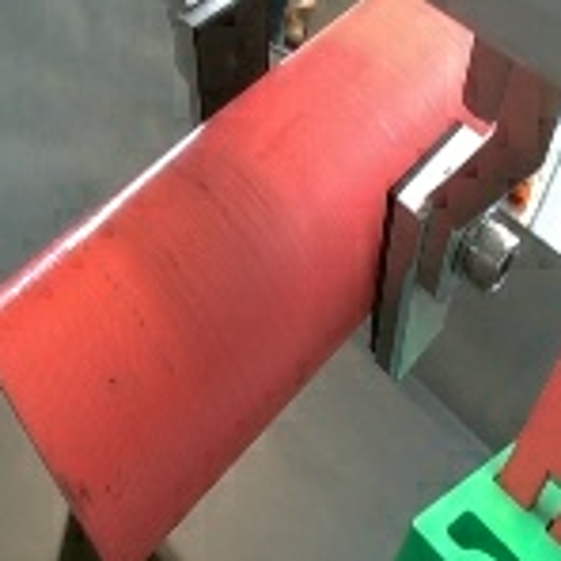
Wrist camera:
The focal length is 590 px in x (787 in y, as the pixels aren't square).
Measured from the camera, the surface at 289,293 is 112 mm away.
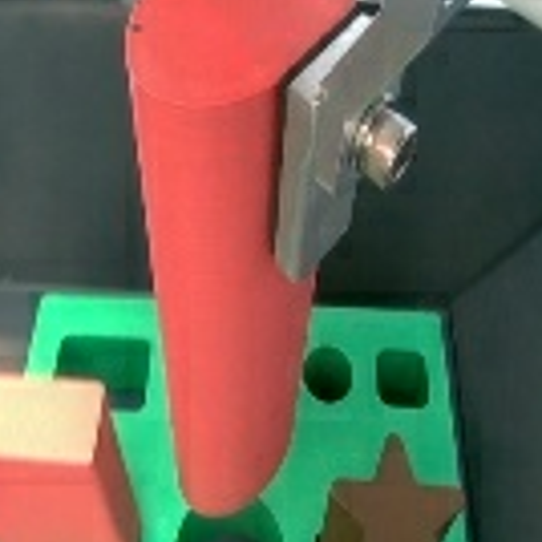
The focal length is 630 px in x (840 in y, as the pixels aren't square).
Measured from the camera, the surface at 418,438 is 329 mm away.
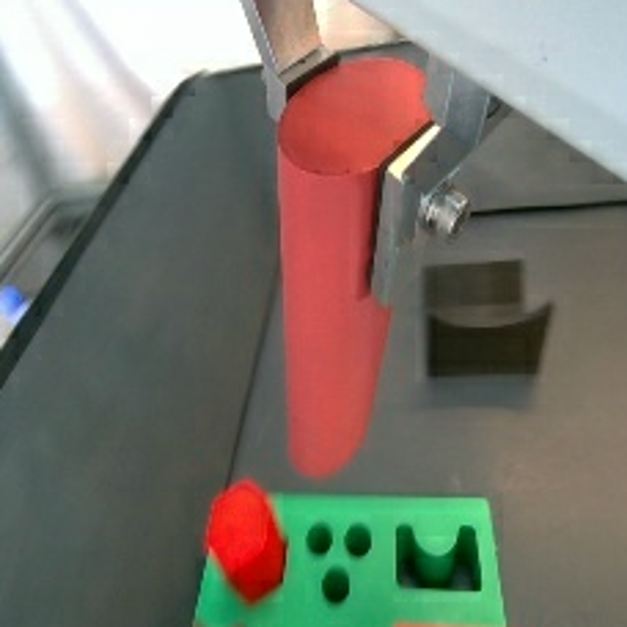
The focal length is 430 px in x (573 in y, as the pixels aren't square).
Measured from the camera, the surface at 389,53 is 650 mm away.
